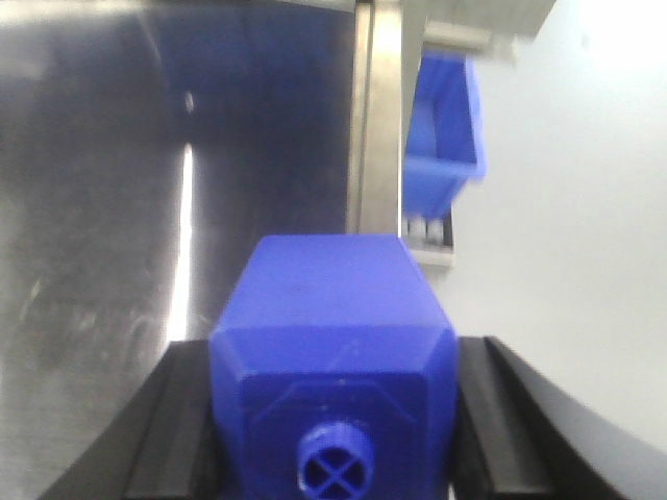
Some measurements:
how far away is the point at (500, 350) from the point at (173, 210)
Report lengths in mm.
Around 289 millimeters.
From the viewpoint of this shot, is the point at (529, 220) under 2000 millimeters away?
Yes.
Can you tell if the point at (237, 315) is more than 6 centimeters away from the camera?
Yes.
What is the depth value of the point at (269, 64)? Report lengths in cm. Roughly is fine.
Around 43 centimeters.
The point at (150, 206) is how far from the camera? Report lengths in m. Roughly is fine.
Around 0.35 meters.
